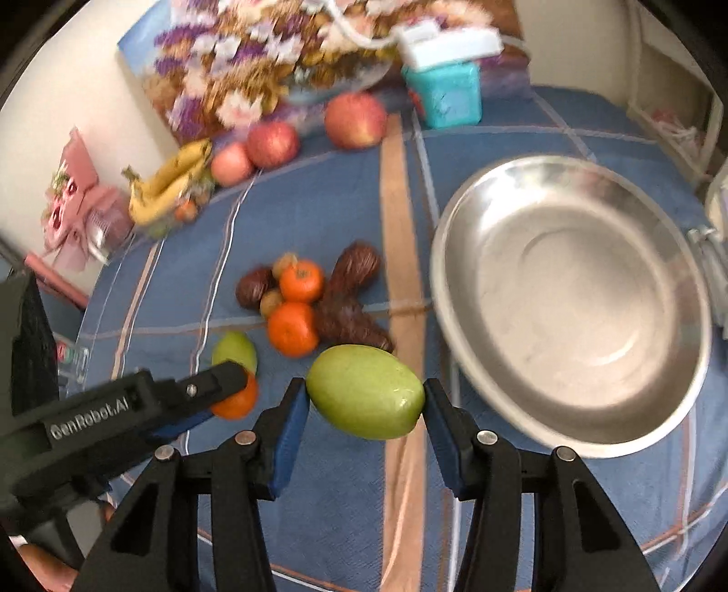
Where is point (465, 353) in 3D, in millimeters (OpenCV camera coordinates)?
(52, 20, 134)

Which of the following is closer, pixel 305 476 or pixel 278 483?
pixel 278 483

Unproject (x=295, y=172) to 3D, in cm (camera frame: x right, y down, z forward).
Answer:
(-8.4, -17.5, 31.1)

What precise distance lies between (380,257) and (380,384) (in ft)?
0.382

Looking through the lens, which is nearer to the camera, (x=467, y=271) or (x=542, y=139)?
(x=467, y=271)

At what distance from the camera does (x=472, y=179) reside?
180 mm

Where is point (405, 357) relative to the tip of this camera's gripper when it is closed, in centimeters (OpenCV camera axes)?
(2.6, -0.8, 4.7)

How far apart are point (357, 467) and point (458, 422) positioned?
0.328 ft

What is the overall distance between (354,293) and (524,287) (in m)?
0.122

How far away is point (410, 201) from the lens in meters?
0.222

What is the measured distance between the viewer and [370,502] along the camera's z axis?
142 mm

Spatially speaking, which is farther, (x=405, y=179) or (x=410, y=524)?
(x=405, y=179)

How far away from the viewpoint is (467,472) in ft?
0.217

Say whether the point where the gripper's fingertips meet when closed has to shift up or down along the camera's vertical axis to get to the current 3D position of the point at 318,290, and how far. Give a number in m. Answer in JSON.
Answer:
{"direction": "up", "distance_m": 0.053}

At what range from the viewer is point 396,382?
4.05 inches

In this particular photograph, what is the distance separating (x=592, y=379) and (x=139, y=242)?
74.0 cm

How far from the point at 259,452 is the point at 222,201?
15.46 inches

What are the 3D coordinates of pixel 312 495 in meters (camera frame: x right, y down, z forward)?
(-0.033, 0.120, 0.154)

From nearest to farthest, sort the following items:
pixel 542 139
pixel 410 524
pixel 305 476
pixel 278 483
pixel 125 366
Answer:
1. pixel 278 483
2. pixel 410 524
3. pixel 305 476
4. pixel 542 139
5. pixel 125 366

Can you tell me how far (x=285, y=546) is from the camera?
14.0cm

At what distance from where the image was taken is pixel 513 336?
0.156m

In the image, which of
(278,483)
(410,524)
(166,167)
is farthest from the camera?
(166,167)

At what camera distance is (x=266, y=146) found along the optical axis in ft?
1.001

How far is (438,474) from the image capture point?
0.138 metres

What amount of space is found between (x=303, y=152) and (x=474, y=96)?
23.6cm

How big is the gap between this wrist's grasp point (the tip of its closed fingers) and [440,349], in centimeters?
6.4

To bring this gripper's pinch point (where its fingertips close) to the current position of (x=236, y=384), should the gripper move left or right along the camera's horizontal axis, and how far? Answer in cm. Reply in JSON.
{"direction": "left", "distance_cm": 6.6}
